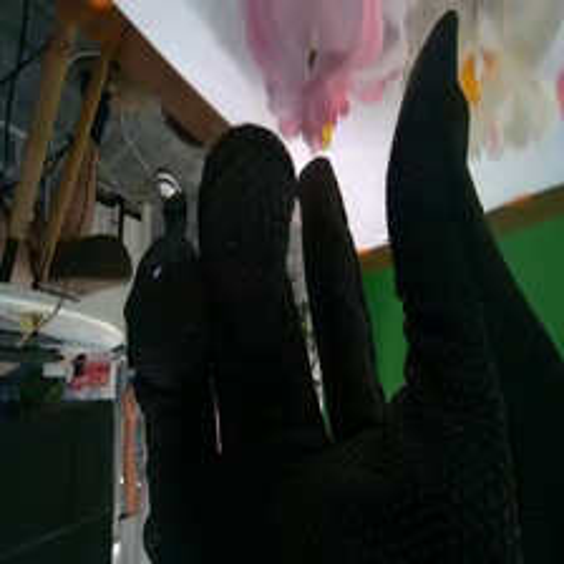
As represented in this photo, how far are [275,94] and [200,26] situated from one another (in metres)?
0.04

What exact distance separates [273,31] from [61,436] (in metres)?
0.77

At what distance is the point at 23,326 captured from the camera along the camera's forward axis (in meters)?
0.49

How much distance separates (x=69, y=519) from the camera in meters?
0.64

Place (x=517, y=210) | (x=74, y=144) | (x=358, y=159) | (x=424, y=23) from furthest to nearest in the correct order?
(x=74, y=144)
(x=517, y=210)
(x=358, y=159)
(x=424, y=23)

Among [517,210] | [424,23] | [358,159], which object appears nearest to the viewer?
[424,23]

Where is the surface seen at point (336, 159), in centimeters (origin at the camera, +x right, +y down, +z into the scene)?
(3.9, -5.2, 21.7)

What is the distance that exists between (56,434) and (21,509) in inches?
3.67

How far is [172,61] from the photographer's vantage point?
150mm

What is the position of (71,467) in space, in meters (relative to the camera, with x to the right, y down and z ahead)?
(-0.493, 0.244, 0.653)

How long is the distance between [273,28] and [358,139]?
88 millimetres

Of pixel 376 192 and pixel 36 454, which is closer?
pixel 376 192

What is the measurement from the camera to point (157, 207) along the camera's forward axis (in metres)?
1.98

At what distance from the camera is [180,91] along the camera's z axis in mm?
163

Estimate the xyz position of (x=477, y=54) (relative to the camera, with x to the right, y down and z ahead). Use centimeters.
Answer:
(8.8, -5.8, 12.8)

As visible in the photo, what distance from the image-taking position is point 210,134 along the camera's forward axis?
0.19 m

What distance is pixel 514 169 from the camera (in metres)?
0.23

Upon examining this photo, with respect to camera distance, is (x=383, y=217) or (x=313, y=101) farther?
(x=383, y=217)

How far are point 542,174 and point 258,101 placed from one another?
24.3 centimetres

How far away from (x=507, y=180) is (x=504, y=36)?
152mm

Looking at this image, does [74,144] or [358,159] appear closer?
[358,159]

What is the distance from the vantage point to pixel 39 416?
62.3 cm

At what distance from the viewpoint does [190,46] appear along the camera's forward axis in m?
0.14
